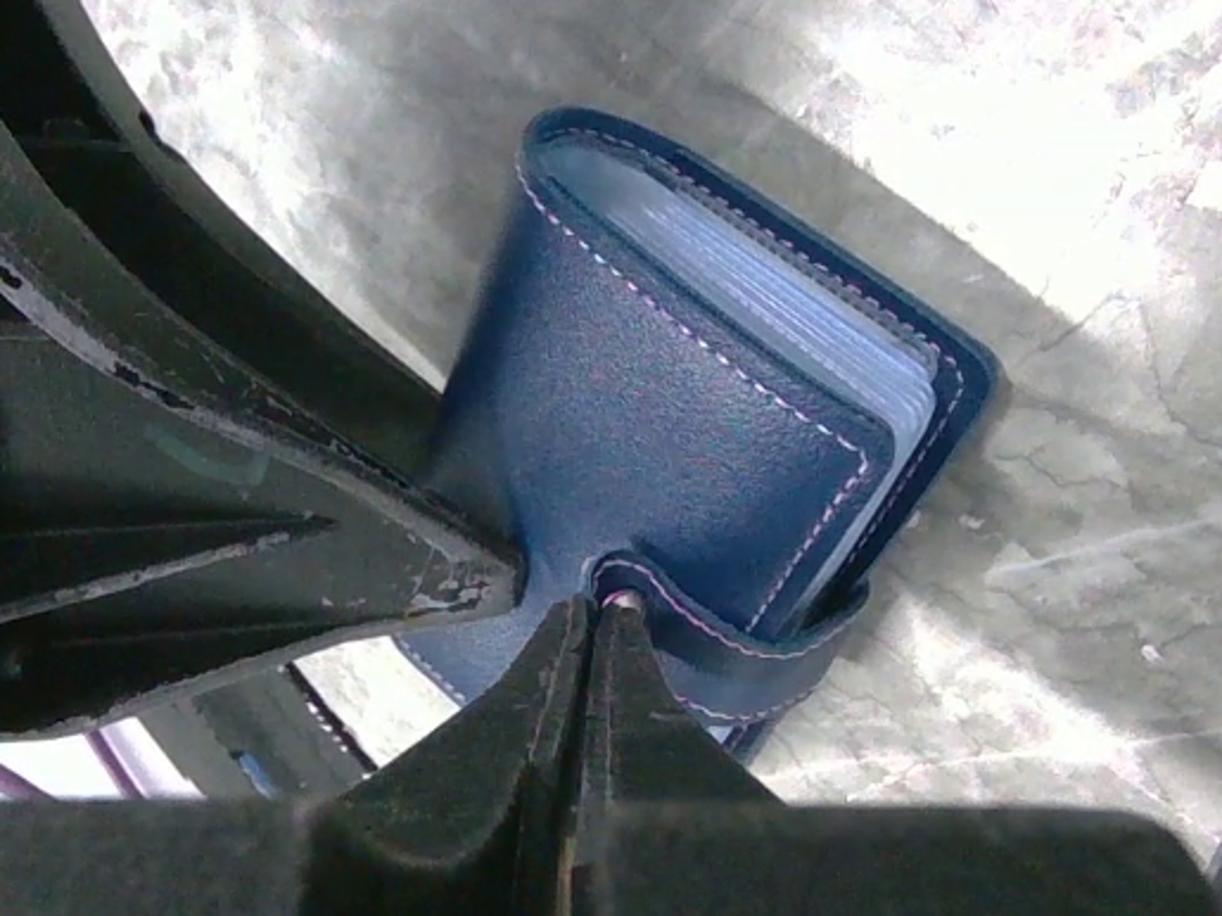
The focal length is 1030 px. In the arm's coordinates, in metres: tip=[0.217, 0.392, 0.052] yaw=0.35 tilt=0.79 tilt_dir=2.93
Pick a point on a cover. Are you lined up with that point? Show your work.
Cover: at (677, 430)
Spot straight below the gripper: (745, 528)
Error right in the image ≈ 0.007 m, ignoring height (the point only appears left of the landing spot because of the viewpoint)
Error up in the image ≈ 0.029 m
Image right, in the arm's axes = (cos(yaw), sin(yaw)) = (cos(0.35), sin(0.35)) = (0.939, 0.343)
Image up, in the arm's axes = (-sin(yaw), cos(yaw)) = (-0.343, 0.939)
Move = error right · image right + error up · image up = 0.007 · (0.939, 0.343) + 0.029 · (-0.343, 0.939) = (-0.003, 0.030) m
Goal = tip + move = (0.217, 0.392) + (-0.003, 0.030) = (0.214, 0.422) m
Length of the move = √((-0.003)² + 0.030²) = 0.030 m
Lined up (within 0.02 m)? 0.030 ≥ 0.02, so no
